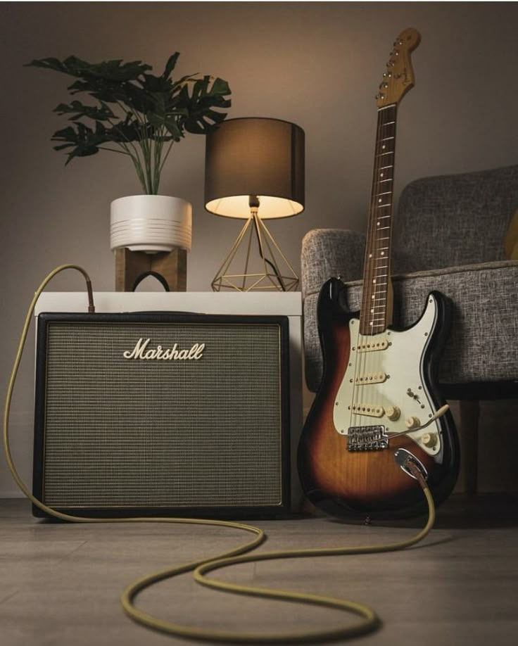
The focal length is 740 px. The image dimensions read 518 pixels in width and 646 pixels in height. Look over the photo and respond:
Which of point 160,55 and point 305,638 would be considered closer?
point 305,638

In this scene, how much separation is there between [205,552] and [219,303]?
2.02ft

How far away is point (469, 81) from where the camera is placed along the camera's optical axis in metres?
2.21

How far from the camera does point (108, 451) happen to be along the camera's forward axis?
1.37 metres

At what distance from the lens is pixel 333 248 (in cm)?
159

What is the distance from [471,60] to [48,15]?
126cm

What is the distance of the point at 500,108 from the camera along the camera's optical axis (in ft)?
7.22

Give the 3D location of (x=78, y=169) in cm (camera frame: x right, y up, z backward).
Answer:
(-53, 45, -217)

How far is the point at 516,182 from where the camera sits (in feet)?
6.41

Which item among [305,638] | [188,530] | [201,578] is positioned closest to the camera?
[305,638]

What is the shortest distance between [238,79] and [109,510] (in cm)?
138

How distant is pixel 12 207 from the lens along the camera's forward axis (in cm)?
215

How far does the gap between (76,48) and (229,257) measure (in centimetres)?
82

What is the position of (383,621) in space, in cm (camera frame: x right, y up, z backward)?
(11, -27, -68)

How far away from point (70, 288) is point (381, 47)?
1.17m

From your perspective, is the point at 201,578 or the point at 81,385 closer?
the point at 201,578

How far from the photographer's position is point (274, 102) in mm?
2211

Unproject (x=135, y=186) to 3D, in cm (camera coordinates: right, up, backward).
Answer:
(-36, 40, -217)

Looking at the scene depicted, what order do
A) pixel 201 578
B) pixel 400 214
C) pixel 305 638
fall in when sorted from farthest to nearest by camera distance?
pixel 400 214, pixel 201 578, pixel 305 638

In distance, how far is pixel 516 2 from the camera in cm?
223

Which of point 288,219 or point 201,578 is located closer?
point 201,578

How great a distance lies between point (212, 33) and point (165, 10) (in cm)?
16

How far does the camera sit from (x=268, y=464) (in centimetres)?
139
